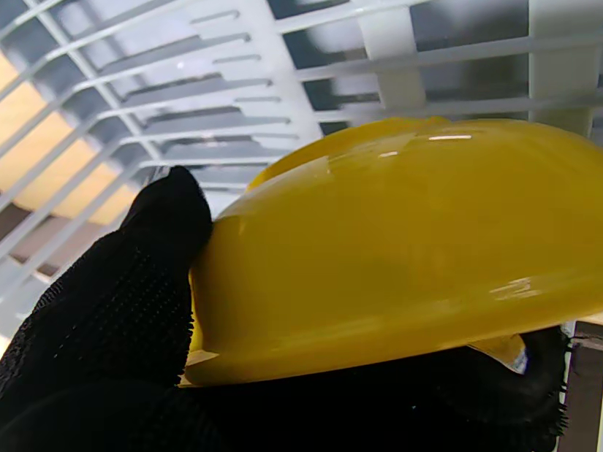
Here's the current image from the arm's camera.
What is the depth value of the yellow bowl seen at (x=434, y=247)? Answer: 8.4cm
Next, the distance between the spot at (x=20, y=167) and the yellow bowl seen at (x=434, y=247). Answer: 66.1cm
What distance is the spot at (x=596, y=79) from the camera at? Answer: 12.6cm
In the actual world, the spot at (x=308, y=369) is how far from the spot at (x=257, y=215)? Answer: 3.8cm
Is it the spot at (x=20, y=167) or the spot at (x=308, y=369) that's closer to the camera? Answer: the spot at (x=308, y=369)
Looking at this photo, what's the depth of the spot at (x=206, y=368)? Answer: 8.8cm
